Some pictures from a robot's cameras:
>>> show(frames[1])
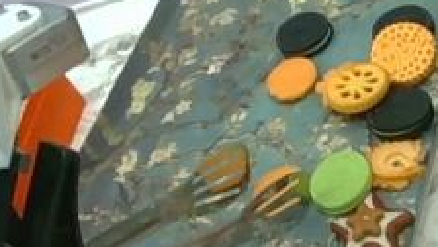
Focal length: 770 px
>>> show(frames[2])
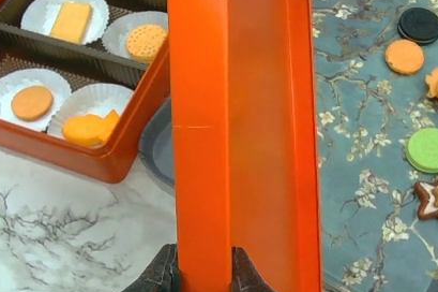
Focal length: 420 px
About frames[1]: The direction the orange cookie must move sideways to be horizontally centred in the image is left.
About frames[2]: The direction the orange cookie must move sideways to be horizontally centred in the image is left.
